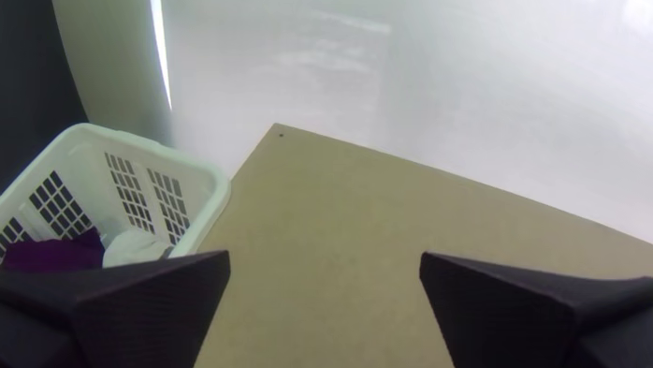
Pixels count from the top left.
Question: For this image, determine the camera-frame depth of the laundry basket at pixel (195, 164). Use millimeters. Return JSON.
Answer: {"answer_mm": 422}

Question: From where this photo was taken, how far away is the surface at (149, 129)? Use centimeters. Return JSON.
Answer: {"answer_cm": 88.4}

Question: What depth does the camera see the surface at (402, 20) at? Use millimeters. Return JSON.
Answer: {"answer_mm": 447}

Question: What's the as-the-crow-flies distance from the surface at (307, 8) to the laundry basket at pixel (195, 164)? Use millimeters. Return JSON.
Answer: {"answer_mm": 312}

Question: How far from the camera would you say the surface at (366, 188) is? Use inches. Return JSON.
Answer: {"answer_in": 16.9}

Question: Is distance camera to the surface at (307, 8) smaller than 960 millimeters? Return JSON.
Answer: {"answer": true}

